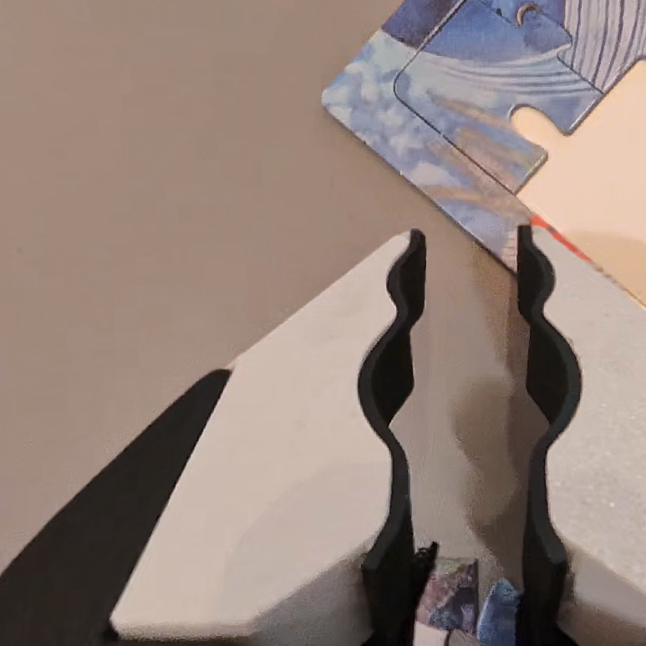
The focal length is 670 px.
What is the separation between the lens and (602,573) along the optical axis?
0.208ft

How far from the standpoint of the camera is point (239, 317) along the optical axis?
0.191m

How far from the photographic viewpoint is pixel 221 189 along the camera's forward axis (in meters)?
0.198

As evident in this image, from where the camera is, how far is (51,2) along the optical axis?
23.0cm

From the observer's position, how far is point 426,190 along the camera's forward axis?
0.173 m

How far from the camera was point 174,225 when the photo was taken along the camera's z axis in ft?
0.664
